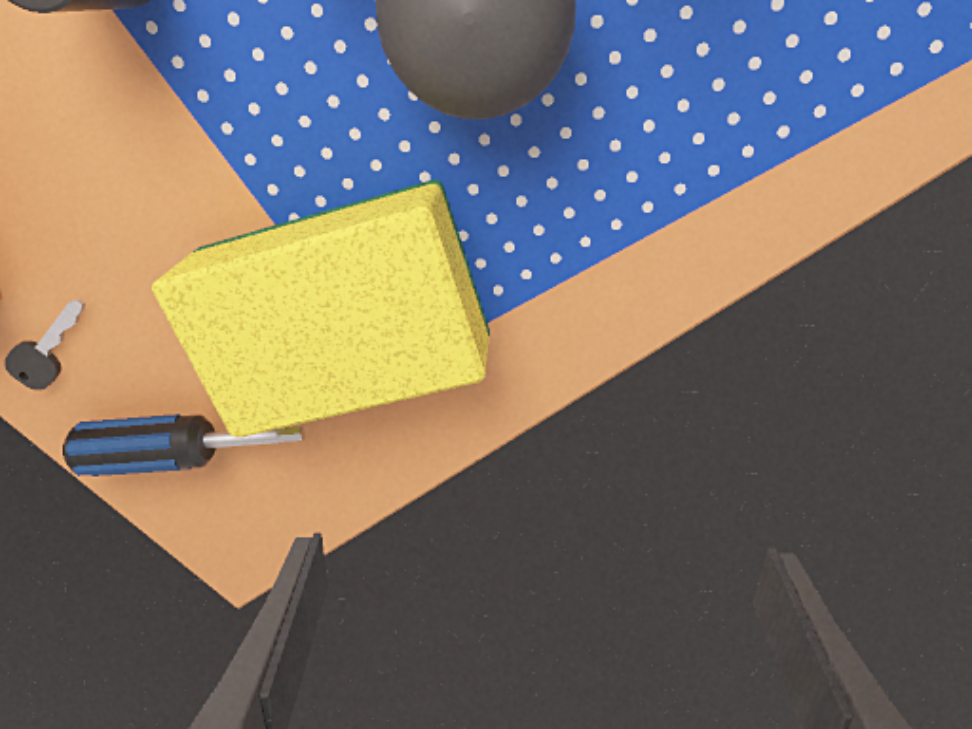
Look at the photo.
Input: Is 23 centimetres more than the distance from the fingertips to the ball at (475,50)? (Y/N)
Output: Y
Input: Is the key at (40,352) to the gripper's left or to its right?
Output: left
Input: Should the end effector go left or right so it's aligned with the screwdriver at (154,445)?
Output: left
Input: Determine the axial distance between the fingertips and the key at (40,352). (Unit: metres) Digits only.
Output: 0.157
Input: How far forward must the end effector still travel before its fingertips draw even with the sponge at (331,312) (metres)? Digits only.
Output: 0.118
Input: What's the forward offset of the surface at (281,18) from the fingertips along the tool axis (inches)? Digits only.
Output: 6.2
